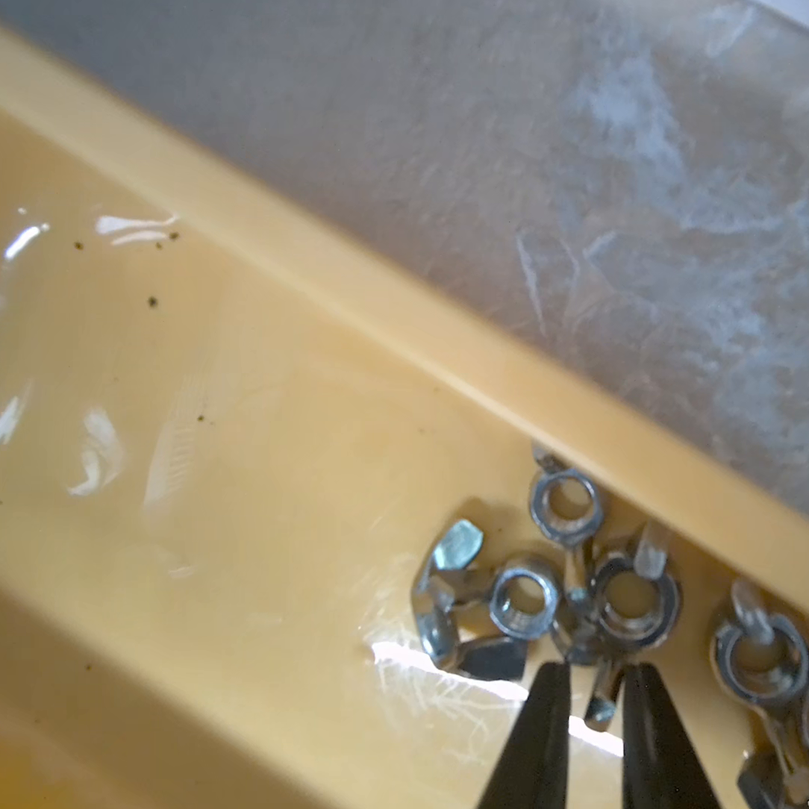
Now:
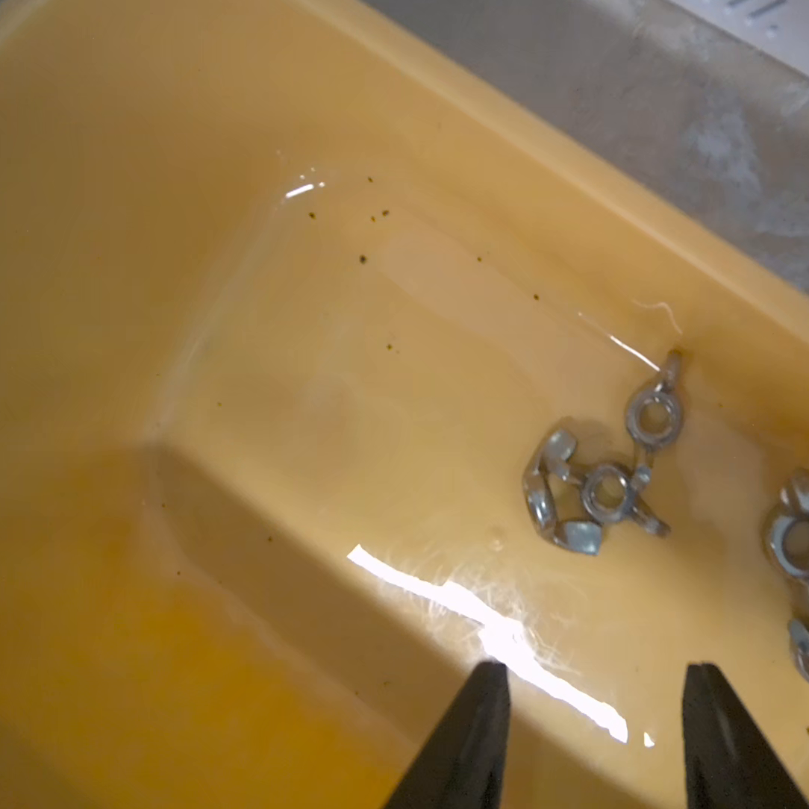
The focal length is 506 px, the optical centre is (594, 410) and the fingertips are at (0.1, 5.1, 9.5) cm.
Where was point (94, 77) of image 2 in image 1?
out of view
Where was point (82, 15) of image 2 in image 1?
out of view
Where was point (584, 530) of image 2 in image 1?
[495, 652]
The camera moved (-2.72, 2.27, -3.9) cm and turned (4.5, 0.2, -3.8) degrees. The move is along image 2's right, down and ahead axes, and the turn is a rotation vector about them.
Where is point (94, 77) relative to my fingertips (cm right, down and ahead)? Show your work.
Same point in image 1: out of view, so can't triangulate
Depth ≈ 10.5 cm
Right of the camera ≈ -10.4 cm
Down from the camera ≈ -6.5 cm
From the fingertips = (right, down, depth) - fingertips = (-10.4, -6.5, 10.5) - (0.1, 5.1, 9.5) = (-10.5, -11.6, 1.0) cm
Is that point where the fingertips would close? no
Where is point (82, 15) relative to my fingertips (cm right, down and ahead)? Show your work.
Same point in image 1: out of view, so can't triangulate
Depth ≈ 9.7 cm
Right of the camera ≈ -9.9 cm
Down from the camera ≈ -7.1 cm
From the fingertips = (right, down, depth) - fingertips = (-9.9, -7.1, 9.7) - (0.1, 5.1, 9.5) = (-10.0, -12.2, 0.2) cm
Is that point where the fingertips would close? no
